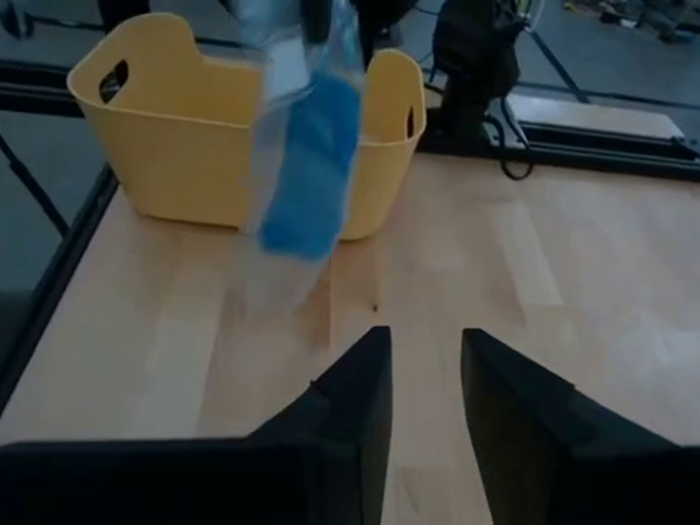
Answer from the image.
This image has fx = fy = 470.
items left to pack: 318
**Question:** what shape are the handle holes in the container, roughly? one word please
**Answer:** oval

**Question:** So how much further back is the spot at (x=572, y=312) than the spot at (x=32, y=438), then? (in millimeters)
**Answer:** The spot at (x=572, y=312) is farther by 116 millimetres.

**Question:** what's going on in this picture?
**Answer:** a blurry clear and blue item is hanging in front of a yellow basket on a light wooden table, with black gripper fingers in the foreground.

**Question:** dist the yellow basket near (x=188, y=139) to the spot at (x=671, y=145)? (in millimeters)
**Answer:** About 636 millimetres apart.

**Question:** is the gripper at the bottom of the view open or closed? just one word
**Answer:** open

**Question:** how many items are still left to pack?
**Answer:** there are 318 items left to pack.

**Question:** Determine whether the spot at (x=671, y=145) is positioned farther from the camera than the yellow basket near (x=188, y=139).
**Answer:** yes

